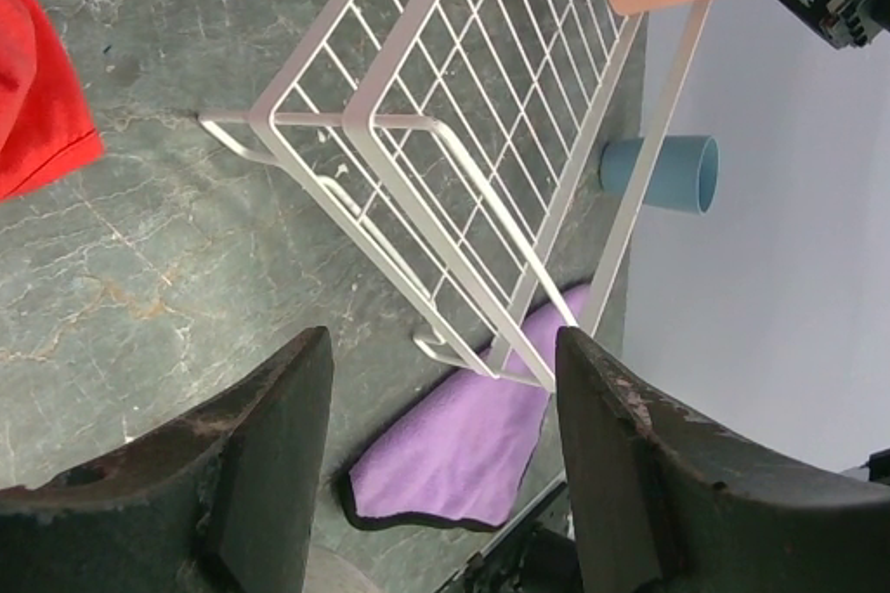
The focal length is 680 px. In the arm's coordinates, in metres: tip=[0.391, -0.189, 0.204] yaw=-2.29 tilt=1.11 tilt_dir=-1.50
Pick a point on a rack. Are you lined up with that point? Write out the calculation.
Rack: at (458, 92)
Going straight down, the gripper lands at: (34, 247)
Gap right in the picture: about 0.288 m
Gap up in the picture: about 0.066 m
Picture right, in the arm's axes = (cos(yaw), sin(yaw)) = (cos(-2.29), sin(-2.29)) = (-0.659, -0.752)
Picture up, in the arm's axes = (-sin(yaw), cos(yaw)) = (0.752, -0.659)
Move = gap right * picture right + gap up * picture up = 0.288 * (-0.659, -0.752) + 0.066 * (0.752, -0.659) = (-0.140, -0.260) m
New position = tip + move = (0.391, -0.189) + (-0.140, -0.260) = (0.251, -0.449) m
Distance to move = sqrt((-0.140)^2 + (-0.260)^2) = 0.295 m
Lined up (within 0.02 m)? 0.295 >= 0.02, so no
